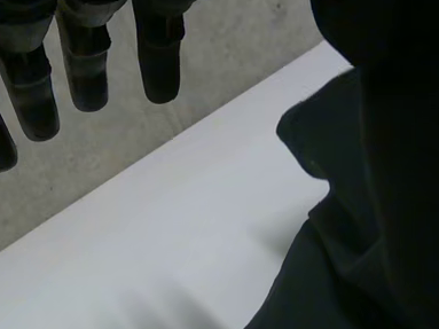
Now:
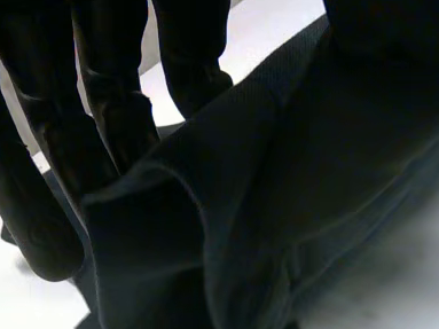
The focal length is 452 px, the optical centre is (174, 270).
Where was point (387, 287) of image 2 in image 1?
out of view
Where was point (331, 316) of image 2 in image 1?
out of view
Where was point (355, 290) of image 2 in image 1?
out of view
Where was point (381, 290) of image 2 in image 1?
out of view
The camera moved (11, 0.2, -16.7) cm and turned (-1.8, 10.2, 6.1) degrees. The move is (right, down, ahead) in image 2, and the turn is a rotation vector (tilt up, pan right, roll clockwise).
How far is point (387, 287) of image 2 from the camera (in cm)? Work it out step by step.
Same point in image 1: out of view, so can't triangulate
Depth by eye ≈ 29.7 cm
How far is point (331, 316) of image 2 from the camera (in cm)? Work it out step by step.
Same point in image 1: out of view, so can't triangulate
Depth by eye ≈ 30.0 cm
